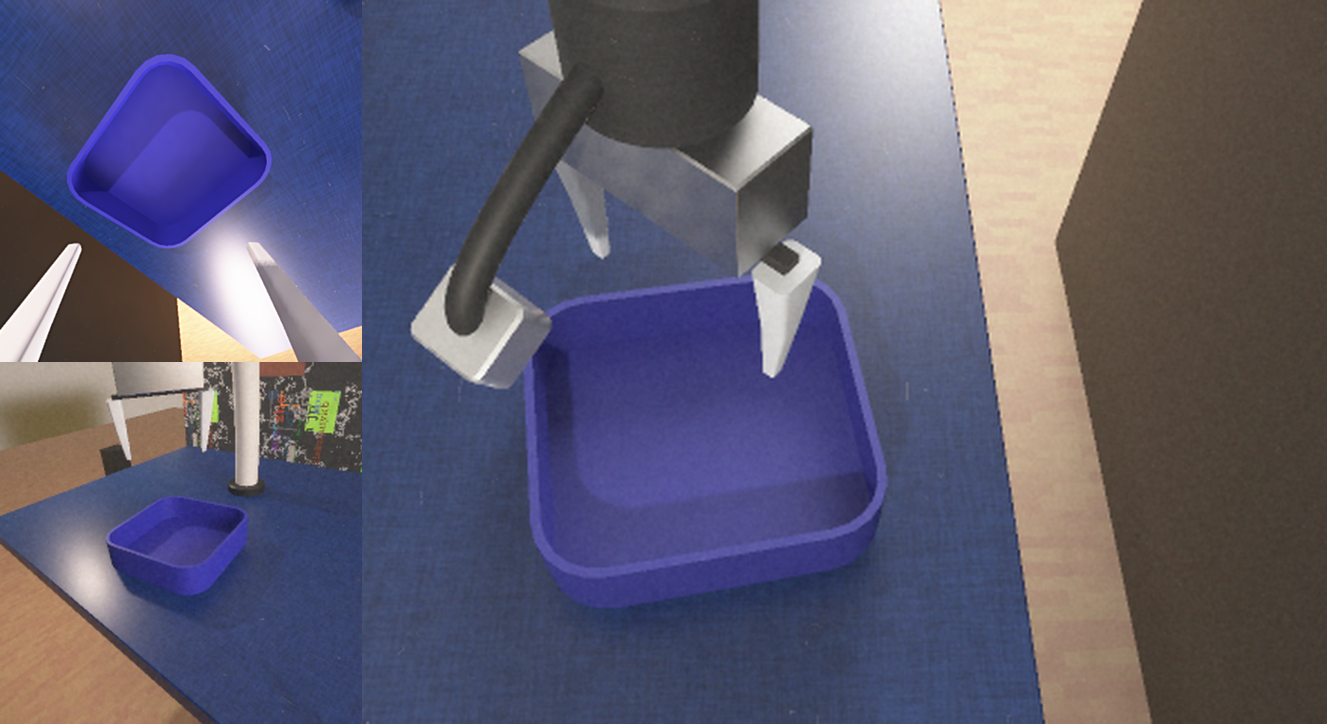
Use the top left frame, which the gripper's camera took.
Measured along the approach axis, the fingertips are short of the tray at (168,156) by 16.7 cm.
